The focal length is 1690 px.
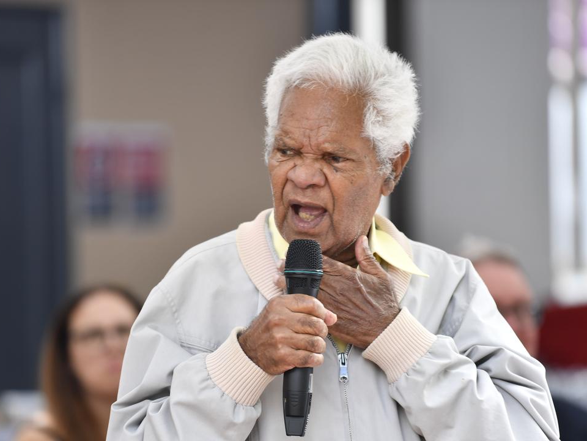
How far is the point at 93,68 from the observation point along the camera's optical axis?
385 inches

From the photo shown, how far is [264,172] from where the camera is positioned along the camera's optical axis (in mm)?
10413

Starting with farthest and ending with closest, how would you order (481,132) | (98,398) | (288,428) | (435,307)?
1. (481,132)
2. (98,398)
3. (435,307)
4. (288,428)

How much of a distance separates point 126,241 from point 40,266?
0.54m

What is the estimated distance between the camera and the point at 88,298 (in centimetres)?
545

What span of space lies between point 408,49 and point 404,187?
779mm

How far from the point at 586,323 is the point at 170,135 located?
2.68 metres

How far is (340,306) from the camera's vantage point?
252 centimetres

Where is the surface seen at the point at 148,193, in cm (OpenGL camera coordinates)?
(-87, 16, -1012)

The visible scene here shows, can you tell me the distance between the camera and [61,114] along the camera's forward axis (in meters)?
9.72

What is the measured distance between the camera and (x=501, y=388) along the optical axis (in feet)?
8.58

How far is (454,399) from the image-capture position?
8.10 ft

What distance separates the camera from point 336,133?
2569mm

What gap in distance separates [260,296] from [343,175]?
0.77 ft

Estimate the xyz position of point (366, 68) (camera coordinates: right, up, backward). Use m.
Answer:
(0.11, 0.23, -2.60)

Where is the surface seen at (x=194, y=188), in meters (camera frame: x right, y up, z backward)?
(-0.60, 0.19, -10.24)

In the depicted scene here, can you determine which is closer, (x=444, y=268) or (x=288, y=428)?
(x=288, y=428)

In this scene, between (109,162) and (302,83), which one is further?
(109,162)

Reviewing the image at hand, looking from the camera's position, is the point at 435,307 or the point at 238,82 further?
the point at 238,82

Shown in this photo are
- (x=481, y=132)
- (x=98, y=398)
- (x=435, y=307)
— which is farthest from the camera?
(x=481, y=132)

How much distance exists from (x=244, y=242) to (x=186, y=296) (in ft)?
0.58

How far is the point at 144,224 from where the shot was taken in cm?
1010

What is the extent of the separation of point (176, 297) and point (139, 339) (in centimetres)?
10
